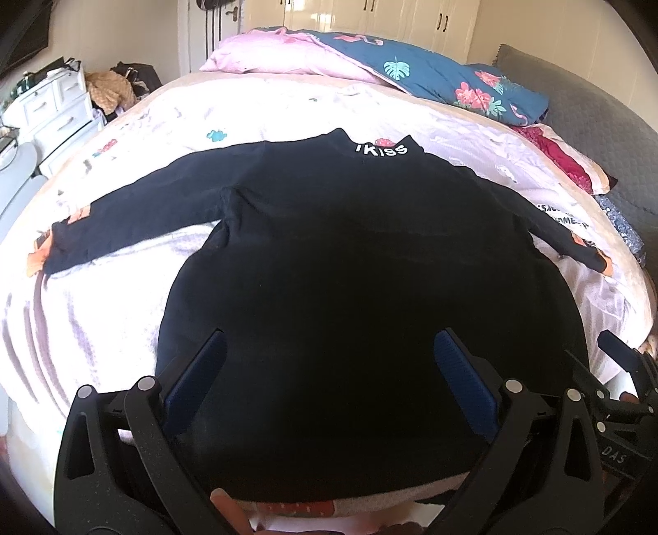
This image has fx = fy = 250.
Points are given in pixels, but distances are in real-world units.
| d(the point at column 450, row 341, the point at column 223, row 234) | 20cm. |
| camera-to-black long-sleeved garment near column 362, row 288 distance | 20cm. |
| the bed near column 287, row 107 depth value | 49cm. |
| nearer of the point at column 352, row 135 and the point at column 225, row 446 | The point at column 225, row 446. |
